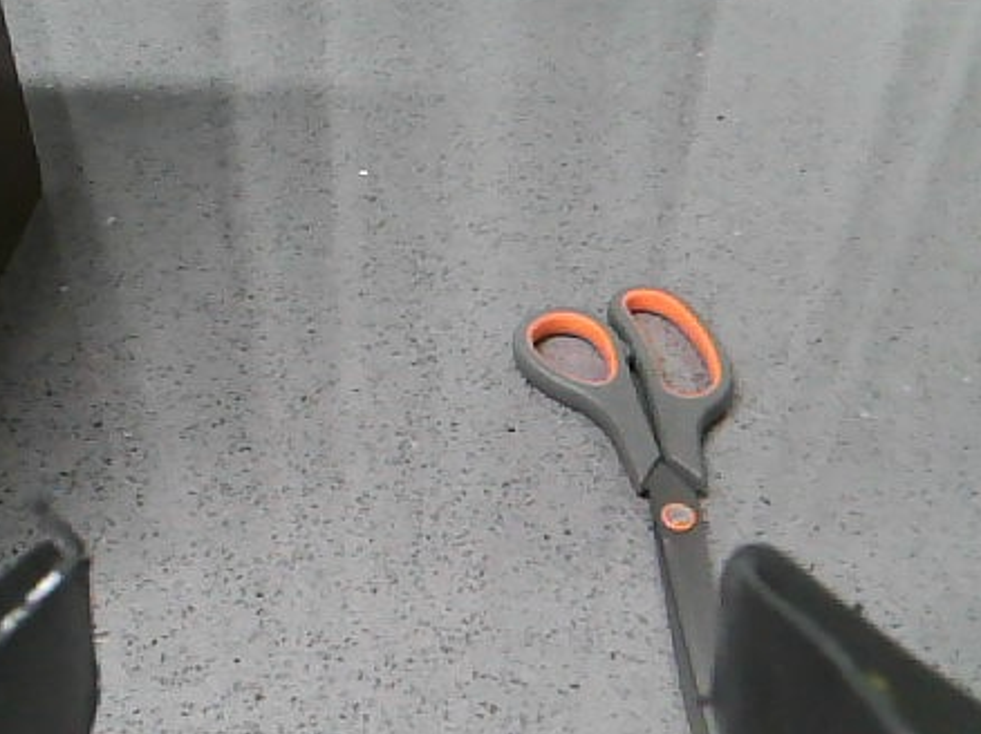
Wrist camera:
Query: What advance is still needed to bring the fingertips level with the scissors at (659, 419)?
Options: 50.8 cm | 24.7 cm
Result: 24.7 cm
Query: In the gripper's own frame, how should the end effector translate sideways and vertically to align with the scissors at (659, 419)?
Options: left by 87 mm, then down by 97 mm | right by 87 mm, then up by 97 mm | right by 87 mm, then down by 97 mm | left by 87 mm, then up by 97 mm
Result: right by 87 mm, then down by 97 mm
